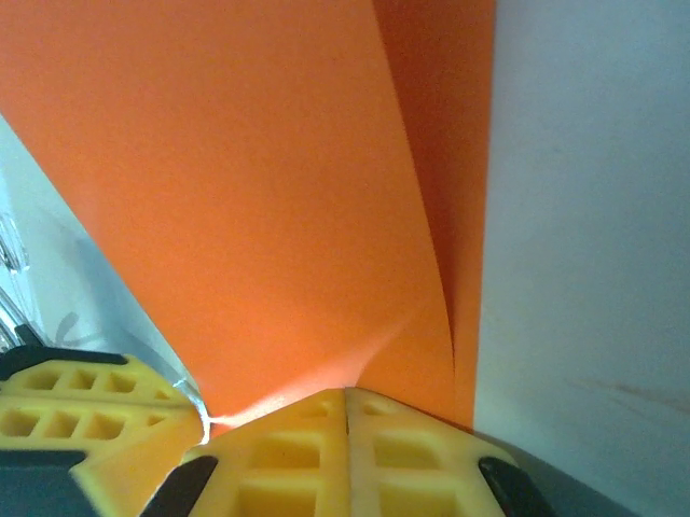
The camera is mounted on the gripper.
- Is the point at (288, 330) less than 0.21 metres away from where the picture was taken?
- Yes.
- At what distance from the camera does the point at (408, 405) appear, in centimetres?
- 8.2 centimetres.
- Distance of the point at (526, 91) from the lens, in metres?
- 0.049 metres.
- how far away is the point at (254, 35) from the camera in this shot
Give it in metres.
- 0.065 metres.
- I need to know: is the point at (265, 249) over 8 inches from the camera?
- No.
